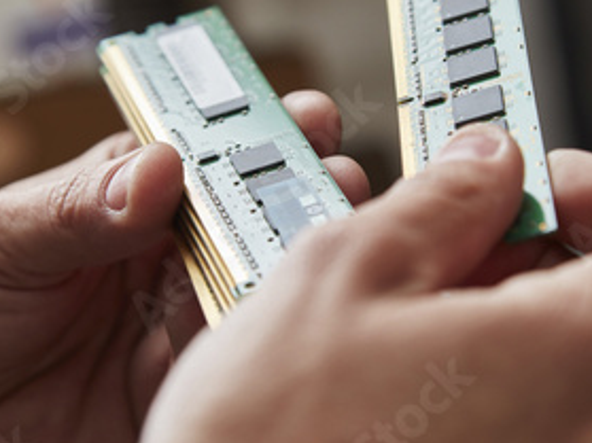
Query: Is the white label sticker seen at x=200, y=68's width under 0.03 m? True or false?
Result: true
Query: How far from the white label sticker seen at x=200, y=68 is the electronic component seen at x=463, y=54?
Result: 0.074 m
